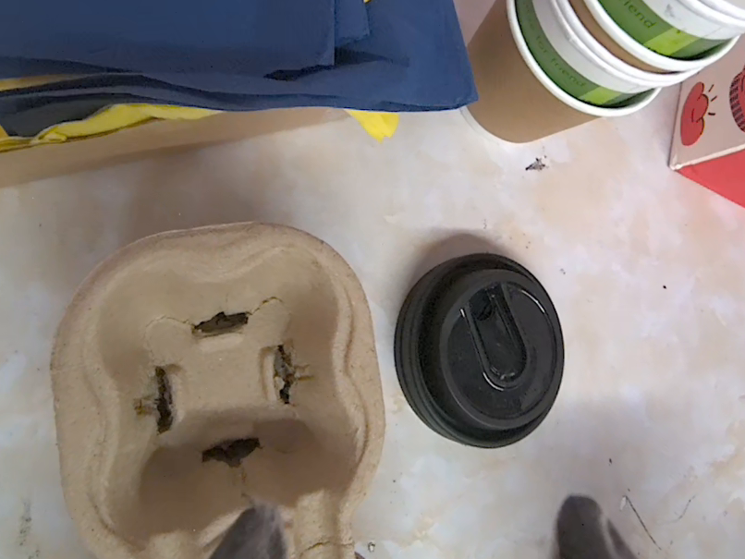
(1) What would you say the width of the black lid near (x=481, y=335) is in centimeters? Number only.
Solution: 8.6
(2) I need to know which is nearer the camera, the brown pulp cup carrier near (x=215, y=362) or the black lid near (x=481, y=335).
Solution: brown pulp cup carrier
